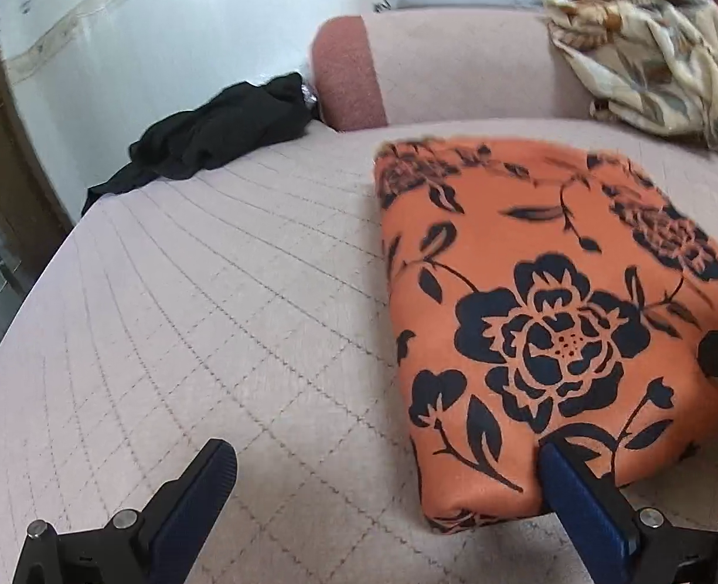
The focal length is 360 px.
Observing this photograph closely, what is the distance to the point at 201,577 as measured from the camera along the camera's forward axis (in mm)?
107

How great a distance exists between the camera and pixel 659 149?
0.363 metres

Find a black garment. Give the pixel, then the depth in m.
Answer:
[210, 135], 0.456 m

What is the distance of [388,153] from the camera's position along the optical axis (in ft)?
0.853

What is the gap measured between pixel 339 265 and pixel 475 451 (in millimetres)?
173

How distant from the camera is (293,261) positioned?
0.866 ft

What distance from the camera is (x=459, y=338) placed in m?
0.125

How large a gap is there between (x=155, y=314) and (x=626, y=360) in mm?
298

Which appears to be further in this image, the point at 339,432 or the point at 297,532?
the point at 339,432

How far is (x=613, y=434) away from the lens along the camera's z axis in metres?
0.092

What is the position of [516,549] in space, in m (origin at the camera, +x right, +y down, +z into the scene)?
(0.058, 0.094, 0.099)

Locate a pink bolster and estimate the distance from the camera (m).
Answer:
(444,70), 0.489 m

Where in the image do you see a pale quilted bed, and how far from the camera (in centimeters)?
[210, 299], 24.9 centimeters

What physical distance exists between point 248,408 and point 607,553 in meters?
0.167

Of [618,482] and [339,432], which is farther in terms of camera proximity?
[339,432]

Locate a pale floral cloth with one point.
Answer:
[667, 58]

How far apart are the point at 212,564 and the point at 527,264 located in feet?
0.617

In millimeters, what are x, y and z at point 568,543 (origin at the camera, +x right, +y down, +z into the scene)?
(78, 92, 94)

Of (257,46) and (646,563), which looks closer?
(646,563)

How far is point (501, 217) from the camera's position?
0.165 m

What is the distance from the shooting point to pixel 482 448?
0.099m
